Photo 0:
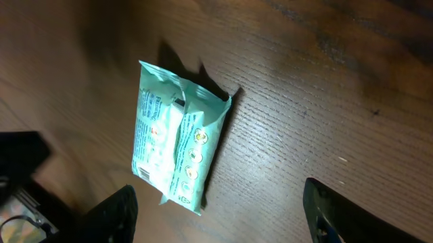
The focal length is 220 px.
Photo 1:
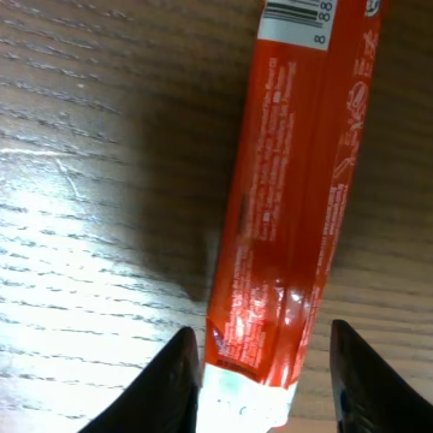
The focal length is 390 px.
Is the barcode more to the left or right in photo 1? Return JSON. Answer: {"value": "right"}
